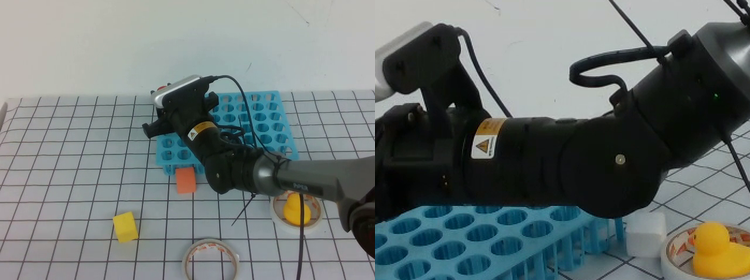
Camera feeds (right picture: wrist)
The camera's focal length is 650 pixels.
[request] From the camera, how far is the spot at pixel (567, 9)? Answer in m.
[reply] 0.820 meters
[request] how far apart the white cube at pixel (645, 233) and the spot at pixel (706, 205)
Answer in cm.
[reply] 11.3 centimeters
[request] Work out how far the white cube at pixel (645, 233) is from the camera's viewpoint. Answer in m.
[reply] 0.560 meters
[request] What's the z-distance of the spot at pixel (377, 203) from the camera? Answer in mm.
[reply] 418 millimeters
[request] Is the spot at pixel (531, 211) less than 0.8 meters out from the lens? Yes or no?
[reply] Yes
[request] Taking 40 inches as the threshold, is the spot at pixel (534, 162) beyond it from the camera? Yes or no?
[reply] No
